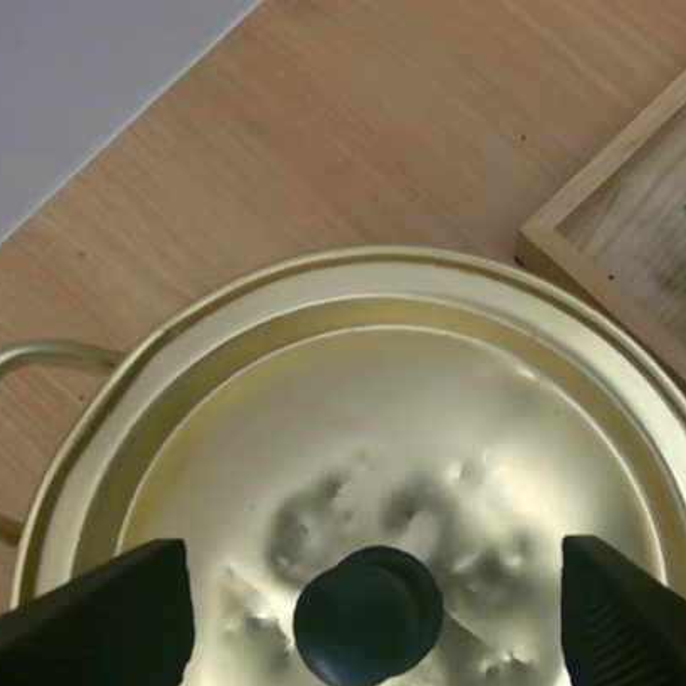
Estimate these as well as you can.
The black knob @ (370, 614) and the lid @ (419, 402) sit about 0.054 m from each other.
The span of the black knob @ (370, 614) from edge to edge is 0.032 m.
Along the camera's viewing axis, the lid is 0.158 m out.
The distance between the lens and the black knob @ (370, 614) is 0.122 m.
